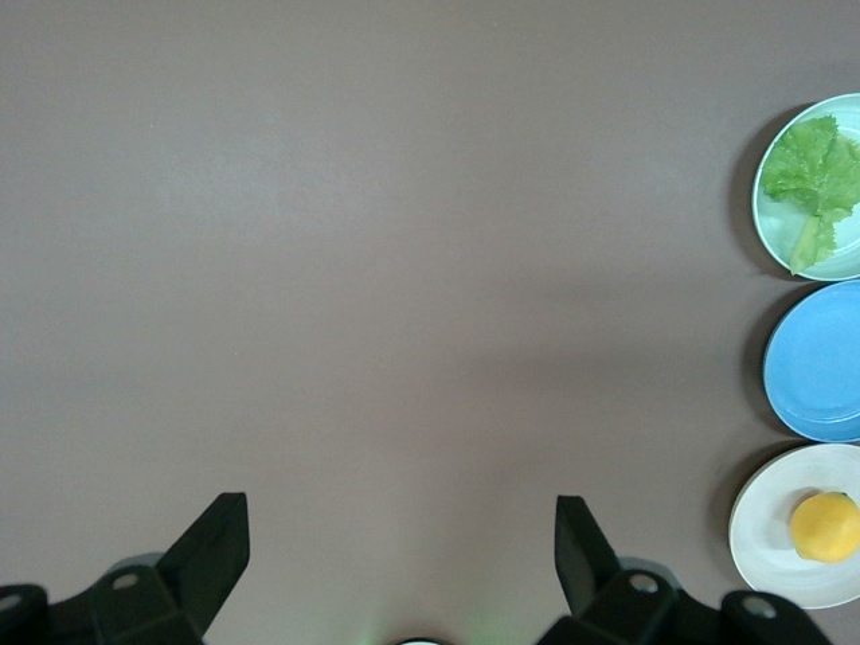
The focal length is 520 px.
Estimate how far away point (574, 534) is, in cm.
12.7
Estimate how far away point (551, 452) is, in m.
0.65
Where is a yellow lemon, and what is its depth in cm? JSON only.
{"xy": [825, 520], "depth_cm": 62.5}
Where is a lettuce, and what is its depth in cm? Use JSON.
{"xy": [810, 171], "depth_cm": 56.5}
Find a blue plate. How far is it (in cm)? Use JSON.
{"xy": [813, 348], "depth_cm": 61.5}
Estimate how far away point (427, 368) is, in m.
0.63
